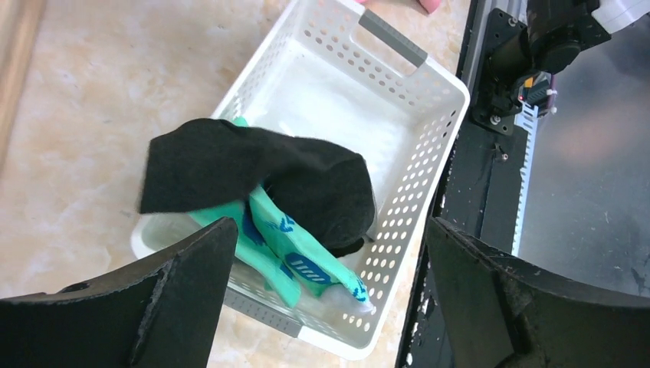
Would the black sock at (260,172) survive a crop that discards everything to the right of the gripper?
Answer:
yes
Suppose a hand presses on the camera-view left side of the black sock at (260,172) and shoves it sideways; will the black sock at (260,172) go away from the gripper or toward the gripper?
Answer:
toward the gripper
